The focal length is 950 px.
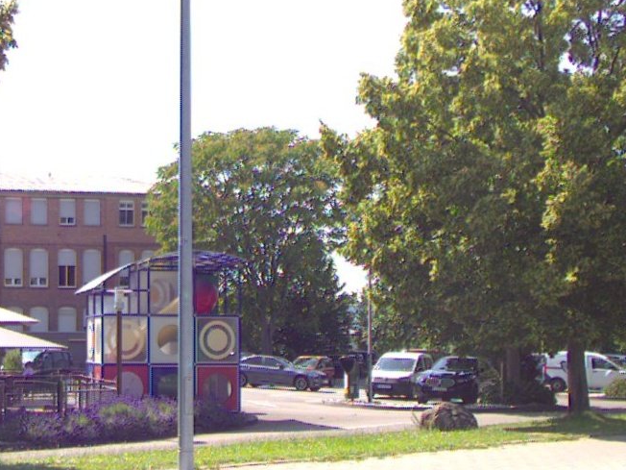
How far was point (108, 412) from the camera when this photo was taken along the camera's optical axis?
1892cm

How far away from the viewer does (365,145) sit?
21854 millimetres

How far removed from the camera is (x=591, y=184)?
67.8ft

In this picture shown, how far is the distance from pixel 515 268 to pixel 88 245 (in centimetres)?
5558

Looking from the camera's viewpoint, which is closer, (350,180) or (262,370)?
(350,180)

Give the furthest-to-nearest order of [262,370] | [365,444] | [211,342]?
[262,370]
[211,342]
[365,444]

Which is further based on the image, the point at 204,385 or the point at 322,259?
the point at 322,259

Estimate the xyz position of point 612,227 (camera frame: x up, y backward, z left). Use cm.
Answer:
(6, -1945, -532)

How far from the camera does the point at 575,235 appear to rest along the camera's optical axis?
784 inches

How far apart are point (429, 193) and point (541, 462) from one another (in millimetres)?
7977

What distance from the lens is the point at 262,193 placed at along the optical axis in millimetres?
55604

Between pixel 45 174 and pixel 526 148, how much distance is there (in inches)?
2372

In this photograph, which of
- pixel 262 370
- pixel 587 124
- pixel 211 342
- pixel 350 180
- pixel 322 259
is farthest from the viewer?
pixel 322 259

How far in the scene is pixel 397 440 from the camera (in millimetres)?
13758

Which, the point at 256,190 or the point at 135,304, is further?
the point at 256,190

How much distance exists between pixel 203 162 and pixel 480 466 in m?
47.0

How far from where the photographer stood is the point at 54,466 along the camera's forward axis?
31.8 ft

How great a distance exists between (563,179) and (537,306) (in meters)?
2.95

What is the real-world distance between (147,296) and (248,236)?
29599 millimetres

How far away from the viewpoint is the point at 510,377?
3373cm

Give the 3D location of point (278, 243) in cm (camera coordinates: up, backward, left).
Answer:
(-45, -5639, 206)

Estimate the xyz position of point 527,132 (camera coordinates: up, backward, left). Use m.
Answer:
(1.77, -19.30, -3.80)

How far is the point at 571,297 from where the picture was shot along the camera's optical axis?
20672 millimetres
